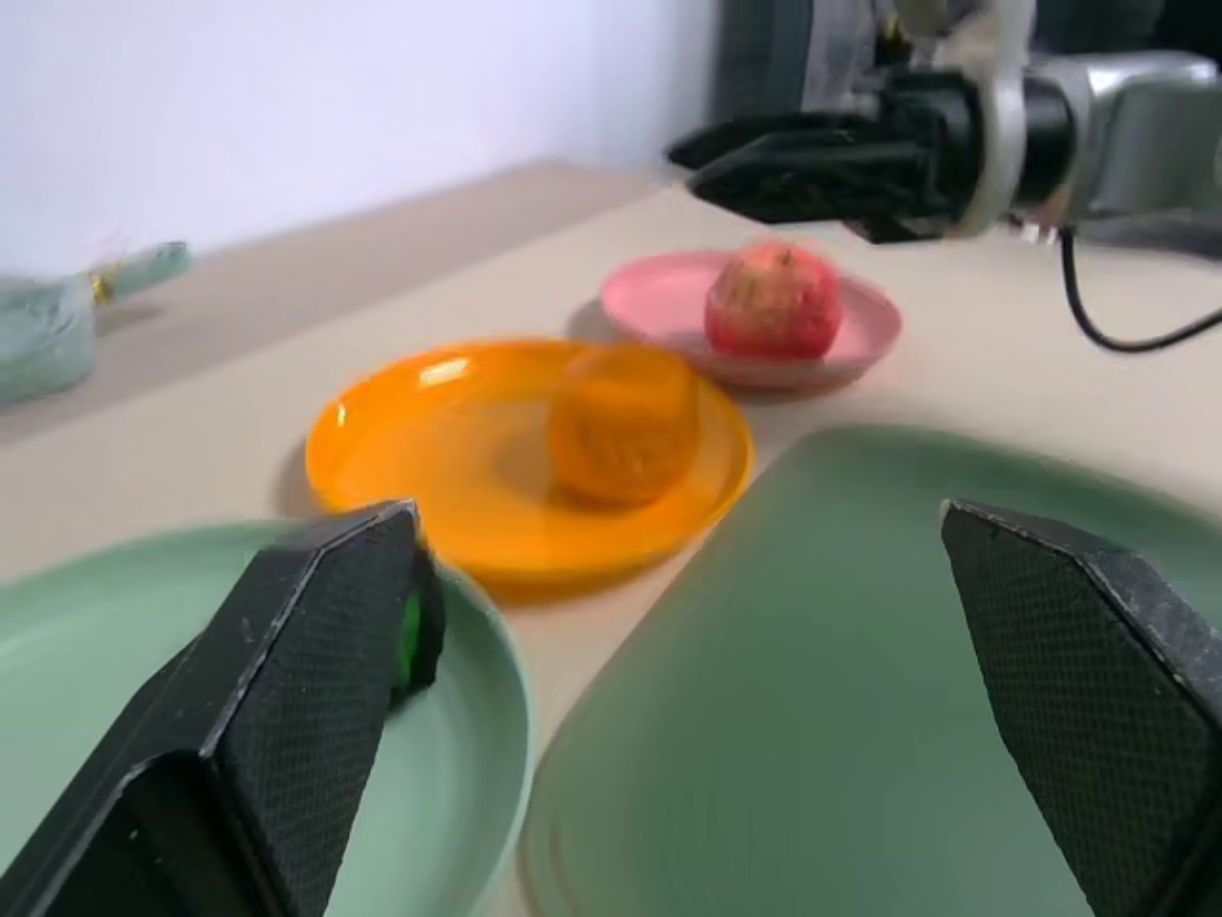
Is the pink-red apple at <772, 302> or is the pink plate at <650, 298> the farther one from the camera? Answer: The pink plate is further away.
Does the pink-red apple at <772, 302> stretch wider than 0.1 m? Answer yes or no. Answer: No
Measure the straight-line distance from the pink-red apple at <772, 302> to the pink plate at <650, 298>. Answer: My estimate is 133 mm.
